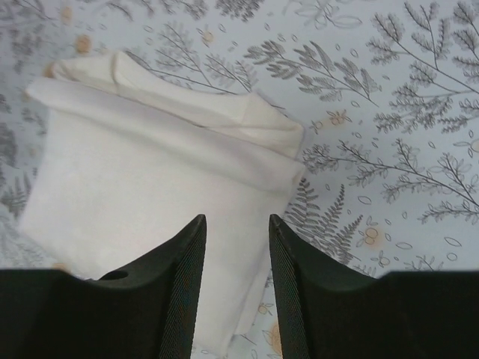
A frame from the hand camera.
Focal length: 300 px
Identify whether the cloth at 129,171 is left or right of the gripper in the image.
Left
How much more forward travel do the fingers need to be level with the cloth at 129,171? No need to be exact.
4 inches
